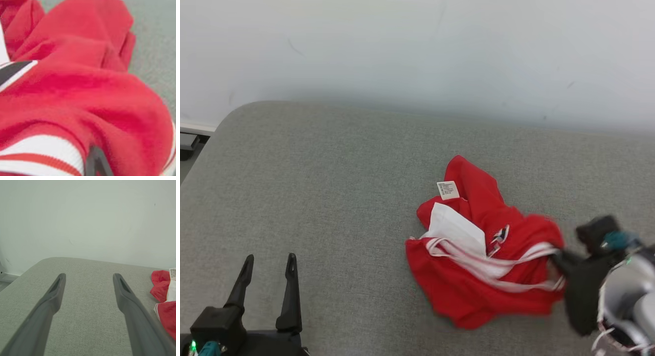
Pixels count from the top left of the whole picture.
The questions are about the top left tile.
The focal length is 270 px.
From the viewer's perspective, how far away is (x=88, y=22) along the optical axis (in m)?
0.20

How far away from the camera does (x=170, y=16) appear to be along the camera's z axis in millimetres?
288

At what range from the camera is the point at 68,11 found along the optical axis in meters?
0.19

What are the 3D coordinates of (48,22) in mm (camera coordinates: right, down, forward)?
(-26, -43, 183)

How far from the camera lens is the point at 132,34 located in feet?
0.81

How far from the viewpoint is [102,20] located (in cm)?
21.2

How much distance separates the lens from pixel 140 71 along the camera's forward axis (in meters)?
0.23

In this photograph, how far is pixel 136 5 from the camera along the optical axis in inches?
11.54

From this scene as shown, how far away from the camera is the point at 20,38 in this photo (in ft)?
0.59
